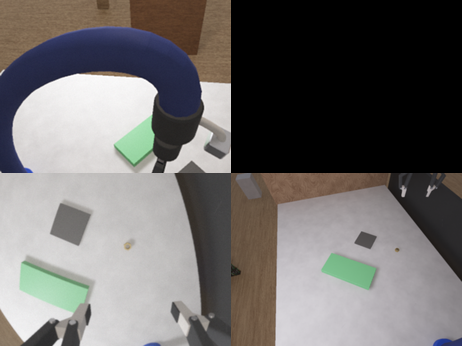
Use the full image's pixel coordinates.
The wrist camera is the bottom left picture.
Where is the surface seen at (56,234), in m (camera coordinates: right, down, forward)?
(-0.169, -0.070, 0.390)

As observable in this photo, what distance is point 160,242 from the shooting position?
1.324 ft

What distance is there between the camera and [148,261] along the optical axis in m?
0.420

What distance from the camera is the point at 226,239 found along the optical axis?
283 millimetres

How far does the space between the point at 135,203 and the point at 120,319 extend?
0.379 meters

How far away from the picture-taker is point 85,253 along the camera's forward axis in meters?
0.415

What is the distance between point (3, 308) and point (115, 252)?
55.6cm

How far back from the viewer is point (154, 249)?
40.9 cm

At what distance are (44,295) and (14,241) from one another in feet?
0.676

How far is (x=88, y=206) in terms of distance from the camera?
376mm

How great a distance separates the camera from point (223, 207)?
25.2cm

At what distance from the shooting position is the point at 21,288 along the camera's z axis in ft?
1.412

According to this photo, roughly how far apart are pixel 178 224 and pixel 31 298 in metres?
0.554

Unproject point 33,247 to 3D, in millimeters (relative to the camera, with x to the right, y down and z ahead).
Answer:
(-257, -33, 412)
